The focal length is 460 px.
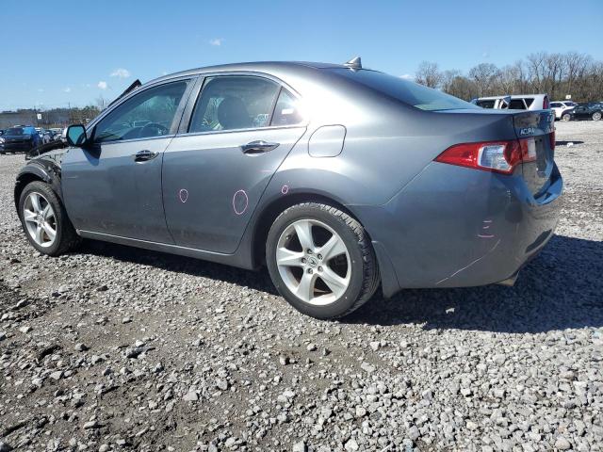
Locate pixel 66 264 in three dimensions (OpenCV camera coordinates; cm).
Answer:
(-222, 36, 439)

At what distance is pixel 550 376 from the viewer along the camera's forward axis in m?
2.30

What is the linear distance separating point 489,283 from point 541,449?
96 cm

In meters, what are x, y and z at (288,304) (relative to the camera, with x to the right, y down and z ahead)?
(-0.09, 0.57, 3.33)

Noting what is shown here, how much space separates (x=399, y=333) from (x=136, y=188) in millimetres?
2291

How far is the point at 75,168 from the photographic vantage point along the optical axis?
163 inches

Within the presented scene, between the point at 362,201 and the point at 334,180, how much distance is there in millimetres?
218

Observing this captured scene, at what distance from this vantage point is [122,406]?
2.22m

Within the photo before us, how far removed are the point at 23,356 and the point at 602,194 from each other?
7.21 m

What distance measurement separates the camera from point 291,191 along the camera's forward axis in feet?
9.53

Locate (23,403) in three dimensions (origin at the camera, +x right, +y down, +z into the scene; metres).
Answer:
(-1.36, 0.87, 2.27)

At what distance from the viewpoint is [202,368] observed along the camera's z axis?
2523mm

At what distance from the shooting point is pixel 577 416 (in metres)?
1.99

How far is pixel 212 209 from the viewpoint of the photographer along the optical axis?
3.29 m

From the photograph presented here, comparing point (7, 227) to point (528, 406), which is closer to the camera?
point (528, 406)

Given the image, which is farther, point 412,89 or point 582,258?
point 582,258

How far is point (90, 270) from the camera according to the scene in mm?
4176

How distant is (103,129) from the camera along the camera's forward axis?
13.4ft

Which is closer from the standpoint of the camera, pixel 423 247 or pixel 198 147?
pixel 423 247

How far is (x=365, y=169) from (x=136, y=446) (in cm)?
179

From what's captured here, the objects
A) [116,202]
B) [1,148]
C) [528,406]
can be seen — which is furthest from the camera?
[1,148]

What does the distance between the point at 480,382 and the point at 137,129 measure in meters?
3.17

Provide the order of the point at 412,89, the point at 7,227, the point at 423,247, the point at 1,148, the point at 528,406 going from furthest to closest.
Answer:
the point at 1,148
the point at 7,227
the point at 412,89
the point at 423,247
the point at 528,406
